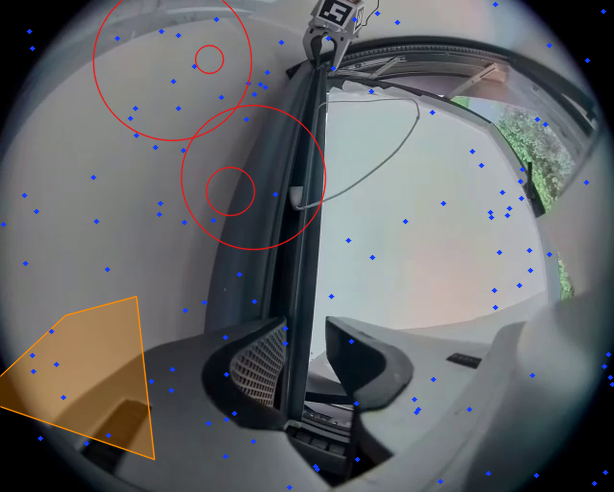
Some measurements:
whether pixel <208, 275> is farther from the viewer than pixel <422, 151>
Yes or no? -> no
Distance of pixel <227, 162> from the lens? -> about 0.204 metres
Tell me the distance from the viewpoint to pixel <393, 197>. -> about 0.235 metres
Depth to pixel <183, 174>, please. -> about 0.144 metres
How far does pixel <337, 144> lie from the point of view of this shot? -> about 0.287 metres
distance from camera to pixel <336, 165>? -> about 0.267 metres
